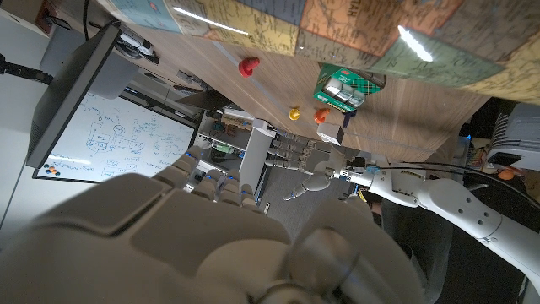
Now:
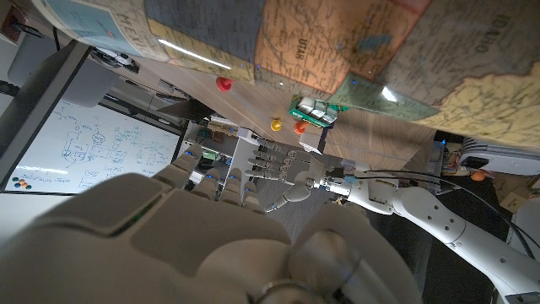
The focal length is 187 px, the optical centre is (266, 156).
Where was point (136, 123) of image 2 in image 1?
[153, 116]
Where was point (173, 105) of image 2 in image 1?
[189, 97]
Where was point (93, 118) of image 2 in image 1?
[114, 110]
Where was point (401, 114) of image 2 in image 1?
[455, 76]
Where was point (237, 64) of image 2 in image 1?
[280, 29]
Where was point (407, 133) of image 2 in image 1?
[437, 120]
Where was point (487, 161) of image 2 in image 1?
[519, 157]
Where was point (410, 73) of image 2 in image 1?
[477, 24]
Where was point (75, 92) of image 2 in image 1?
[98, 84]
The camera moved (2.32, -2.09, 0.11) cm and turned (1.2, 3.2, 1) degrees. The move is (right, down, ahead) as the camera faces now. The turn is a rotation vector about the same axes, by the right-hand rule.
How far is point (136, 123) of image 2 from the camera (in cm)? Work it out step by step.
Same point in image 1: (153, 116)
Lens distortion: small
Corrected for the turn = (153, 116) rotated by (-1.2, -3.2, -1) degrees = (138, 121)
Parallax in x = 138 - 136 = 2 px, too small to triangulate
Depth by eye: about 186.3 cm
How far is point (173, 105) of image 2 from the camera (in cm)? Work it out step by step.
Same point in image 1: (189, 97)
Lens distortion: small
Corrected for the turn = (189, 97) rotated by (-1.2, -3.2, -1) degrees = (176, 101)
Parallax in y = 101 - 105 = -4 px, too small to triangulate
Depth by eye: about 97.2 cm
